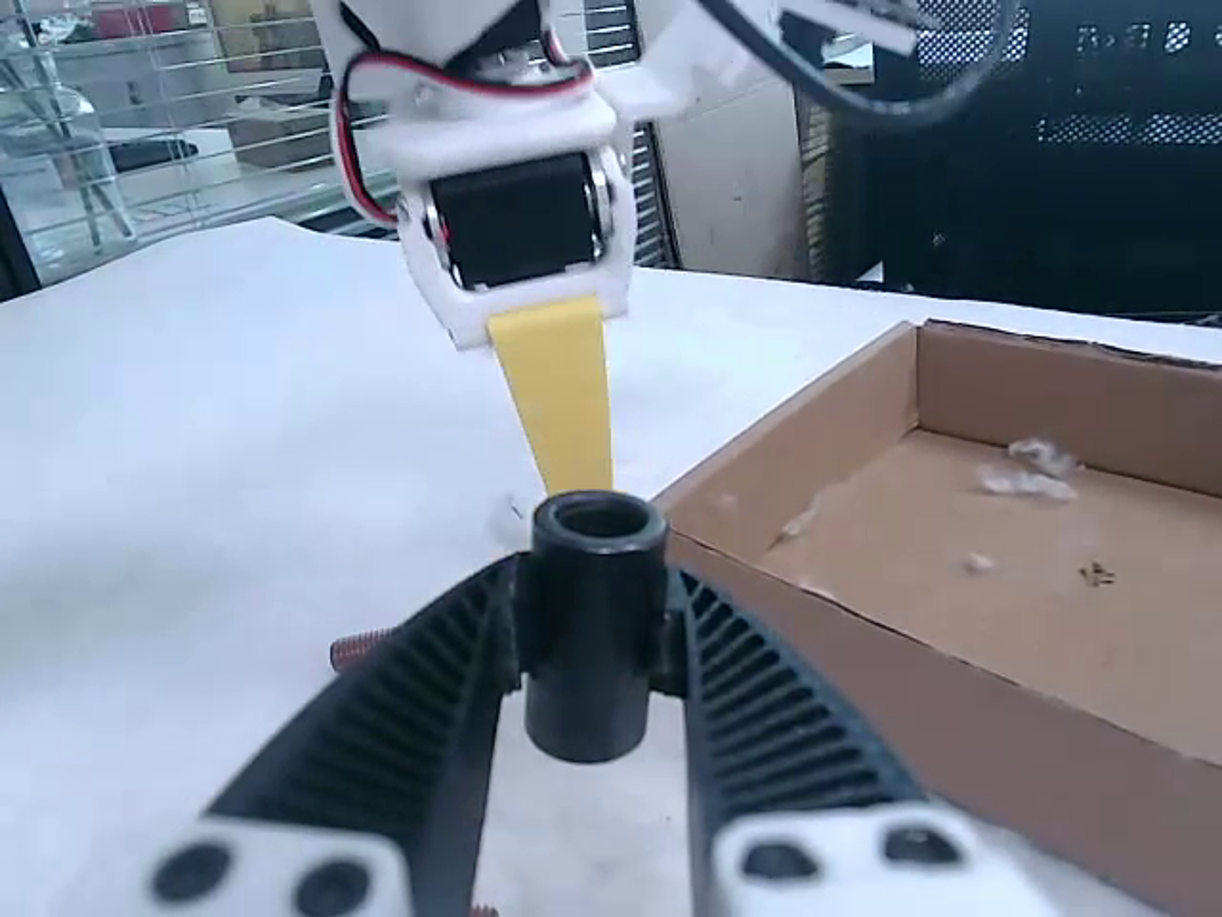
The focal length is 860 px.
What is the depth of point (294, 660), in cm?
24.1
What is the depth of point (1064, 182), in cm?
67.0
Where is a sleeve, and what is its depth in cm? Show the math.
Location: (596, 658)
Edges: (585, 491), (611, 759)
Apparent span = √((611 - 585)² + (759 - 491)²) = 269 px
Physical span ≈ 4.0 cm
Distance from the camera = focal length × physical span / apparent span = 860 × 4.0 / 269 = 12.8 cm
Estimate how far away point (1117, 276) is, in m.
0.680
